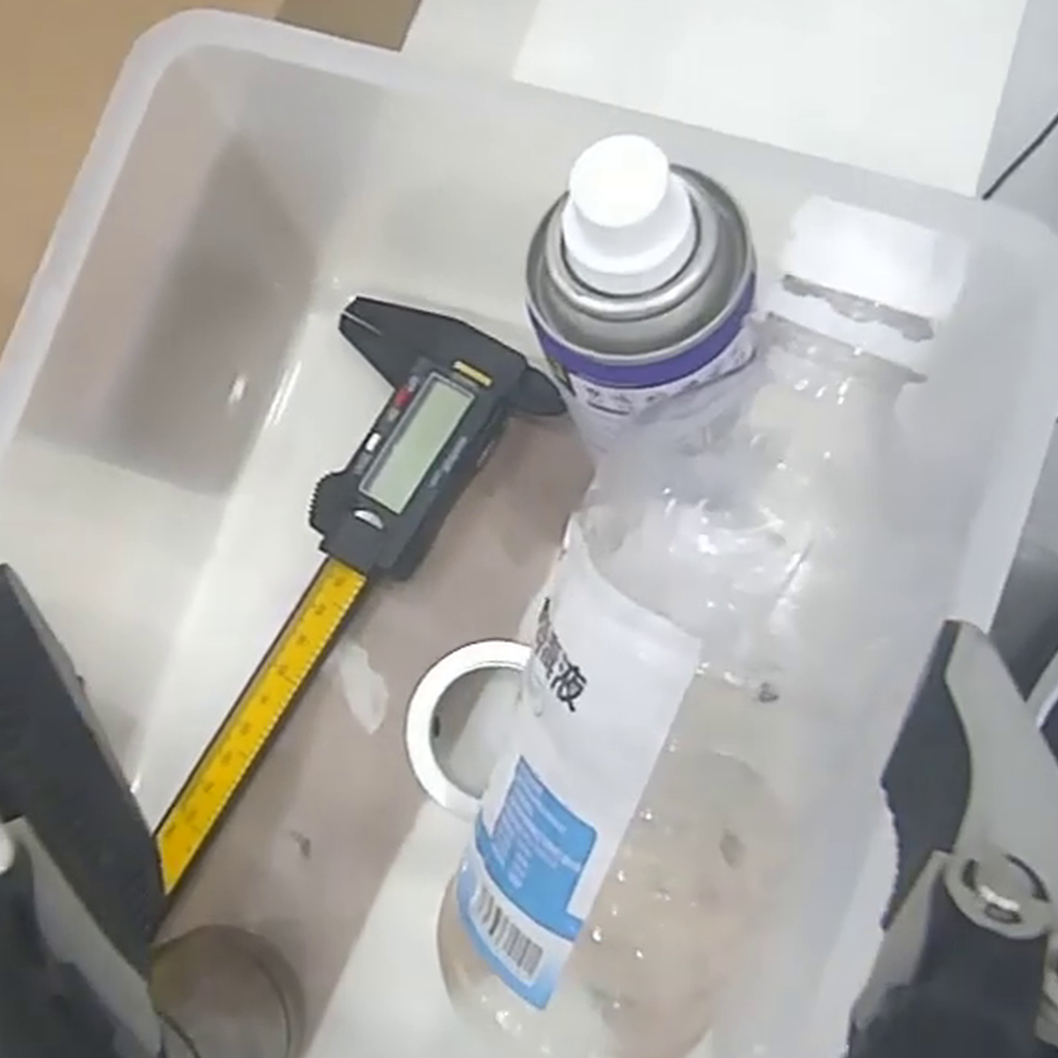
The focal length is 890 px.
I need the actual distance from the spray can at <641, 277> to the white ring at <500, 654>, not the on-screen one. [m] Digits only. 0.126
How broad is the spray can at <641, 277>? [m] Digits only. 0.042
